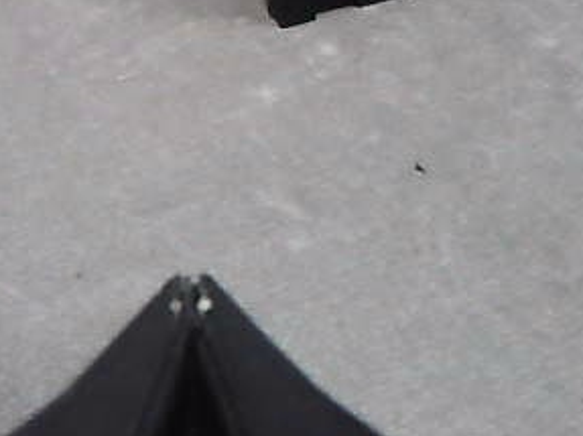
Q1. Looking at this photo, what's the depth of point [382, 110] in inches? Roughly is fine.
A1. roughly 13 in

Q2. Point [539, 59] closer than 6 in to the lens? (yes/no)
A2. no

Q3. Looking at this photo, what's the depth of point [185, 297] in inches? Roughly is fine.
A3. roughly 5 in

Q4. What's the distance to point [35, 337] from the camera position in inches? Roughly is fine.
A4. roughly 10 in

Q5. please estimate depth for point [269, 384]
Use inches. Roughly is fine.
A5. roughly 4 in

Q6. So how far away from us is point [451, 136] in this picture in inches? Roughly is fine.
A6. roughly 13 in

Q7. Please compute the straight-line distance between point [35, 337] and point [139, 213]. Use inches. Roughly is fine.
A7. roughly 2 in

